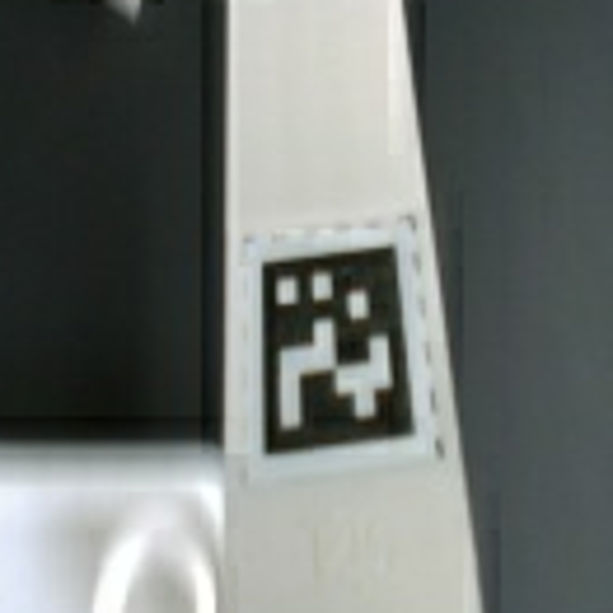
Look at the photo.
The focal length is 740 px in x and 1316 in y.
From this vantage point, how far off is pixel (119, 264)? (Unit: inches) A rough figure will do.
9
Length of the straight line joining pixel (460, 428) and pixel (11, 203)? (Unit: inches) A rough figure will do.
6
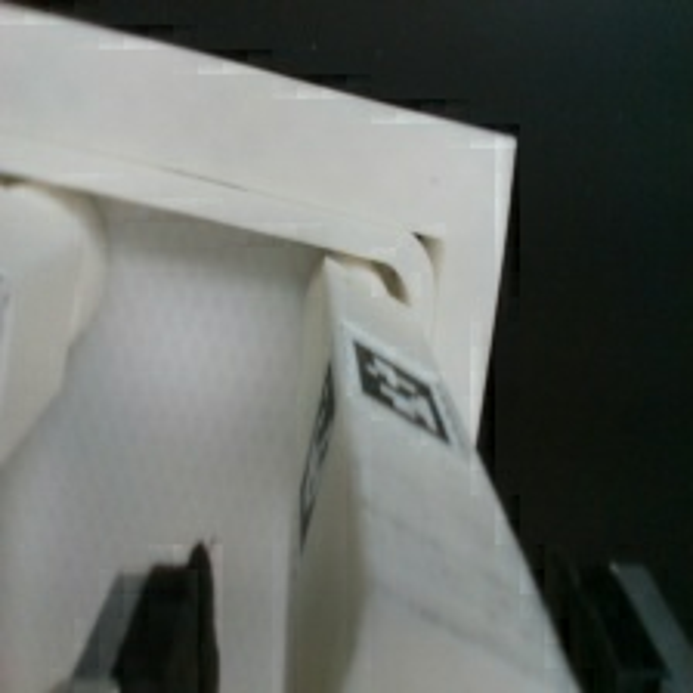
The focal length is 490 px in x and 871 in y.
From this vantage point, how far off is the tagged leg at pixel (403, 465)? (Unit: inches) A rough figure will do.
3
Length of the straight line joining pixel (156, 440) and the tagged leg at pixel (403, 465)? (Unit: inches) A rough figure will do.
5
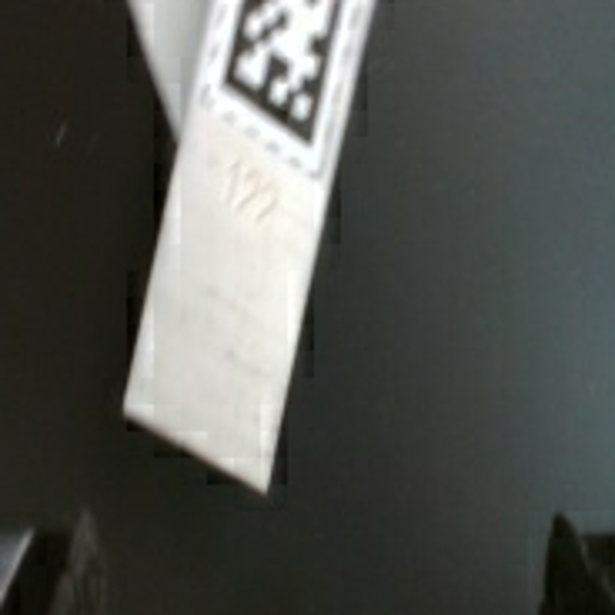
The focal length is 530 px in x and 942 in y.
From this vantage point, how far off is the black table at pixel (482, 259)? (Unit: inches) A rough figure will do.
6
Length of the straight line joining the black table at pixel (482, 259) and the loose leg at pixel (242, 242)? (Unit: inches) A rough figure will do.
3
